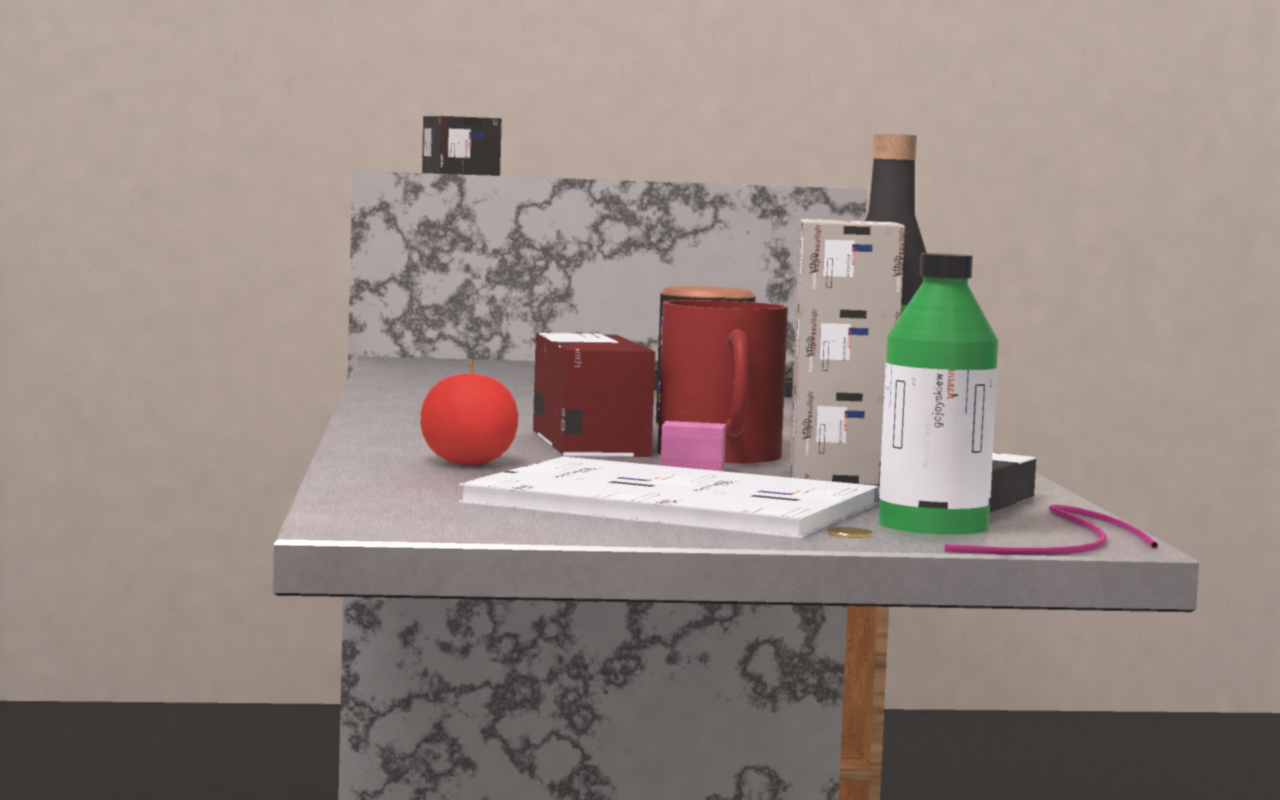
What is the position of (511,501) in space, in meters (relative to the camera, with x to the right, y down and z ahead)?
(-0.076, 0.060, 1.309)

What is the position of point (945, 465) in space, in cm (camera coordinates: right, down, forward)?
(17.5, 3.7, 126.3)

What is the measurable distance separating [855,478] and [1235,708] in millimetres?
3045

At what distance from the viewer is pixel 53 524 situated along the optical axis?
400.2cm

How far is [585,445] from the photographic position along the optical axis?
1.54m

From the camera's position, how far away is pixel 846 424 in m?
1.45

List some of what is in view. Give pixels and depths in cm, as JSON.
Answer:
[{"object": "mug", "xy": [726, 372], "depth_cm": 152.9}, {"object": "box", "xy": [594, 394], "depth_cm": 154.0}]

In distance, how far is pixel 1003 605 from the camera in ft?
3.96

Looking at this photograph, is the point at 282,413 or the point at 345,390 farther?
the point at 282,413

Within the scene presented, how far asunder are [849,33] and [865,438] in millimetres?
2703

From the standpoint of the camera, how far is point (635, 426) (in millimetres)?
1548

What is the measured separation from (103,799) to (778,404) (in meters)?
2.20

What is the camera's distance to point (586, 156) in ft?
13.21

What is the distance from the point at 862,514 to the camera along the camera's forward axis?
52.35 inches

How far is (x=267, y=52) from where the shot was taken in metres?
3.95

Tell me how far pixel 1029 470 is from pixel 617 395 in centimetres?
29.9

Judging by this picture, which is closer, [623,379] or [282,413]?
[623,379]

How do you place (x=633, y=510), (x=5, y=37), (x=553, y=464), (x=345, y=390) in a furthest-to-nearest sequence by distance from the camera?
(x=5, y=37) → (x=345, y=390) → (x=553, y=464) → (x=633, y=510)
